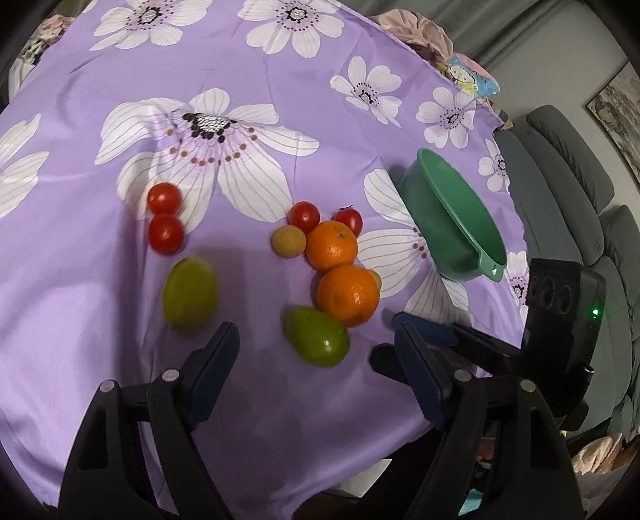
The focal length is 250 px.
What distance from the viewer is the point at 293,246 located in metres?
0.183

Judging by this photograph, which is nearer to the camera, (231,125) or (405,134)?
(231,125)

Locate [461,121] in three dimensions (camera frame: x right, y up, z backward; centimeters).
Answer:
(46.1, 45.9, -61.2)

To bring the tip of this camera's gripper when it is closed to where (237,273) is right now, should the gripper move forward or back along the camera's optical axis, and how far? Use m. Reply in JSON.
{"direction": "forward", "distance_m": 0.035}

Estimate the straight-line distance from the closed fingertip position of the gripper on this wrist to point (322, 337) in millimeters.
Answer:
15

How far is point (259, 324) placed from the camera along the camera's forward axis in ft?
0.507

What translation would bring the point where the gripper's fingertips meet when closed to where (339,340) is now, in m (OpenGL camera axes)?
(0.011, -0.013, -0.013)

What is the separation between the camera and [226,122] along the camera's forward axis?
0.626 ft

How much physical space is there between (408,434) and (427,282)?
14.8cm

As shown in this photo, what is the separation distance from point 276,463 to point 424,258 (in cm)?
22.7

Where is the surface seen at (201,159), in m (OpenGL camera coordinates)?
(-0.107, 0.091, -0.186)

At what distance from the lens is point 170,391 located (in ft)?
0.197

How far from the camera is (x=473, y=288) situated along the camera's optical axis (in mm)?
337

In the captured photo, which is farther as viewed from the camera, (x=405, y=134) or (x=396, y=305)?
(x=405, y=134)

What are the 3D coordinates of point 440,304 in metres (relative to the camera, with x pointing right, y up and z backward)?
(0.117, -0.042, -0.218)

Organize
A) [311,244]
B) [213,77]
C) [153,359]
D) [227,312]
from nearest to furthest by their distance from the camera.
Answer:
[153,359] → [227,312] → [311,244] → [213,77]

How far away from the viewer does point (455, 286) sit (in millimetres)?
304

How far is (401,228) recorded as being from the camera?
25.8 cm

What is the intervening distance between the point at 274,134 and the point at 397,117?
552 millimetres

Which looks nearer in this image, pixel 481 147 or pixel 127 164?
pixel 127 164

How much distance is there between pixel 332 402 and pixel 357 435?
31 millimetres

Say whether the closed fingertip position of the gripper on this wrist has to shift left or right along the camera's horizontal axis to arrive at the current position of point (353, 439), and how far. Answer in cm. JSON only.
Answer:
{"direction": "right", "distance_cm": 2.2}

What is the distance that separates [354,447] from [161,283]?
0.165m

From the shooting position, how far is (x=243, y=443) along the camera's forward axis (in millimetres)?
107

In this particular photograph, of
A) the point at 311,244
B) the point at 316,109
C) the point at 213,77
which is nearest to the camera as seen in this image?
the point at 311,244

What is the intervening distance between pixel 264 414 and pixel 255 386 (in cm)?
1.8

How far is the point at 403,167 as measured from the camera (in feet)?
1.296
